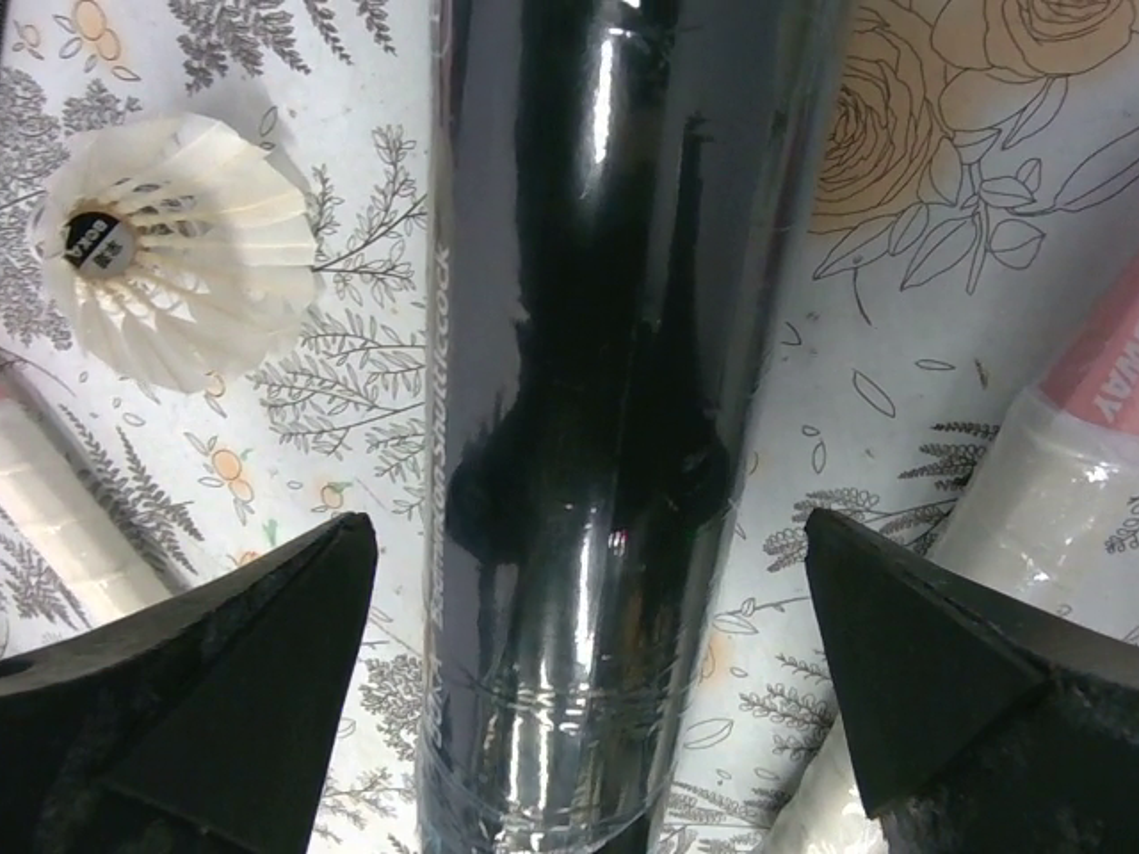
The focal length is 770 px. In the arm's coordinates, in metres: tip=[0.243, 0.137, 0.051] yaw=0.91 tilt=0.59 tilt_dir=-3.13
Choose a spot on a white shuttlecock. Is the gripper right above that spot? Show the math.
White shuttlecock: at (173, 235)
Where the gripper would land: (588, 530)
Offset right in the image ≈ -0.134 m
Offset up in the image ≈ 0.043 m
Image right, in the arm's axes = (cos(yaw), sin(yaw)) = (cos(0.91), sin(0.91)) = (0.614, 0.790)
Image up, in the arm's axes = (-sin(yaw), cos(yaw)) = (-0.790, 0.614)
Move = offset right × image right + offset up × image up = -0.134 × (0.614, 0.790) + 0.043 × (-0.790, 0.614) = (-0.116, -0.079) m
New position = tip + move = (0.243, 0.137) + (-0.116, -0.079) = (0.127, 0.058) m
Distance to move = √((-0.116)² + (-0.079)²) = 0.140 m
Lined up (within 0.02 m)? 0.140 ≥ 0.02, so no
